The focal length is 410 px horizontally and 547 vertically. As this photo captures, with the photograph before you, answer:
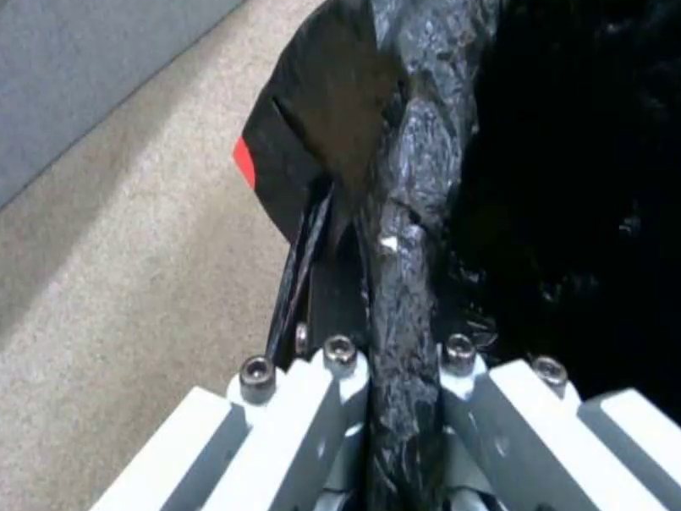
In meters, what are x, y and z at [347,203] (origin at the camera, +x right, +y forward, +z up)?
(0.002, 0.142, 0.013)

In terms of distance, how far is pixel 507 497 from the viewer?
8.2cm

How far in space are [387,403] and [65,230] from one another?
1.602ft

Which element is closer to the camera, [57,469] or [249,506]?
[249,506]

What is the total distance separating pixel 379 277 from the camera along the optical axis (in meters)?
0.10

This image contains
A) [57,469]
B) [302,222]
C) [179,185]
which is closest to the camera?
[302,222]

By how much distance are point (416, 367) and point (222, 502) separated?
4.6cm

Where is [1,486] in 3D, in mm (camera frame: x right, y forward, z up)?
(-302, 359, -154)

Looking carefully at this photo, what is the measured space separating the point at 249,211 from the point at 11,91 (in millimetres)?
254

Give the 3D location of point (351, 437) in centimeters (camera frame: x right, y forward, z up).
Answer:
(0.2, 9.4, -3.1)

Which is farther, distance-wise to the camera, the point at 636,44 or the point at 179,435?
the point at 636,44

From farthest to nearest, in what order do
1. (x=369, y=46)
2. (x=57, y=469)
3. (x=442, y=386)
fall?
(x=57, y=469)
(x=369, y=46)
(x=442, y=386)

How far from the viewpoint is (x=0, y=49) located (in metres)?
0.38

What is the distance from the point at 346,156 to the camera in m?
0.14

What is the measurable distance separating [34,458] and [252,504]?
0.42 metres

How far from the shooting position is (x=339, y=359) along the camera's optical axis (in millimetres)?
94

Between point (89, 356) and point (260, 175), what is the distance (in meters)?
0.32

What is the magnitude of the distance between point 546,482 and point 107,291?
46.1cm

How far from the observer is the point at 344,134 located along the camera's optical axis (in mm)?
139

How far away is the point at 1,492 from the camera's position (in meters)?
0.36

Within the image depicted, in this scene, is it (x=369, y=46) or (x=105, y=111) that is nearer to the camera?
(x=369, y=46)

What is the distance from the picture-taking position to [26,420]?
0.38 m

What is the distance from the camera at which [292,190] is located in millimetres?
179
